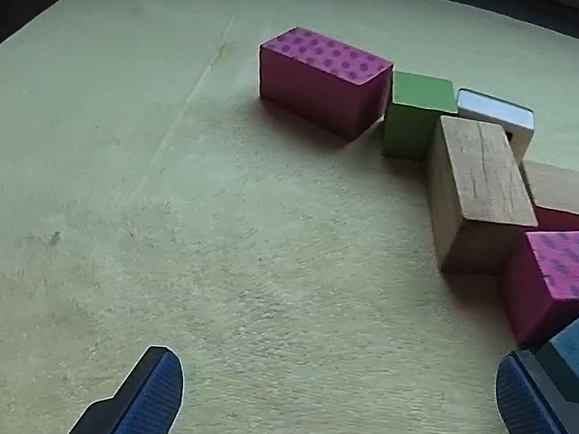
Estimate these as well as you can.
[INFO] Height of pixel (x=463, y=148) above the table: 3 cm
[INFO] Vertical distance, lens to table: 13 cm
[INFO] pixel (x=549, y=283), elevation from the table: 3 cm
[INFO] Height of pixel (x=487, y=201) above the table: 3 cm
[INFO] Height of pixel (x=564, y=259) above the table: 3 cm
